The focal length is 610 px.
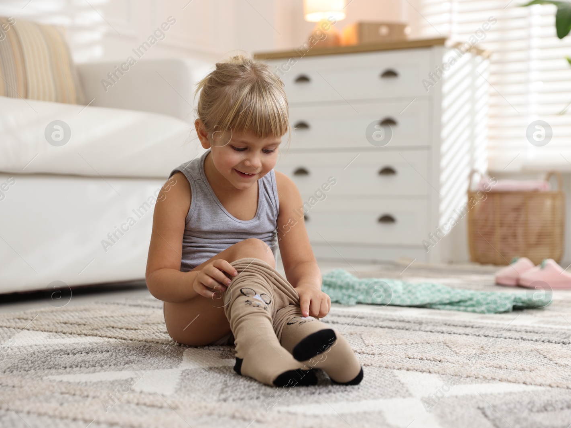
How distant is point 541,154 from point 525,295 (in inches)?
59.5

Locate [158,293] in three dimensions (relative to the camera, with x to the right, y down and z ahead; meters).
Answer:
(-0.18, 0.11, 0.84)

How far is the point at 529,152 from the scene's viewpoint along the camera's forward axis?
2.66 meters

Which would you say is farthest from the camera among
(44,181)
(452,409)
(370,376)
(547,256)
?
(547,256)

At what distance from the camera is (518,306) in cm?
130

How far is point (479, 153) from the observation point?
8.41 ft

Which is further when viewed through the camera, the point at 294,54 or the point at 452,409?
the point at 294,54

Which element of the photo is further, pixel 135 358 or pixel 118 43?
pixel 118 43

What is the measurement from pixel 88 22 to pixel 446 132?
1.45 metres

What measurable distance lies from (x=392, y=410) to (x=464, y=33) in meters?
2.49

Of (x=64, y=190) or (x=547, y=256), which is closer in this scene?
(x=64, y=190)

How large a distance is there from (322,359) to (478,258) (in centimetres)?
184

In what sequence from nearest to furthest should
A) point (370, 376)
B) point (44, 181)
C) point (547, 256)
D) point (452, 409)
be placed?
point (452, 409)
point (370, 376)
point (44, 181)
point (547, 256)

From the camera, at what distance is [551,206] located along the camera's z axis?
7.46ft

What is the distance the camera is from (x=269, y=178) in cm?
97

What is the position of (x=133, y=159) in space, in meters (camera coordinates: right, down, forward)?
(-0.38, -0.13, 1.51)

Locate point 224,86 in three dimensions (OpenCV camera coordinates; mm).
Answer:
(-85, -176, 842)

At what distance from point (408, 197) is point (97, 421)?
1.88 m

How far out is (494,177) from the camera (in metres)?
2.73

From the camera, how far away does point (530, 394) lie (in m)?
0.68

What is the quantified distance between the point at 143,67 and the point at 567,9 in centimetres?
156

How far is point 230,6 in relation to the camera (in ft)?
10.1

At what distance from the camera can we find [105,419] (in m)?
0.59
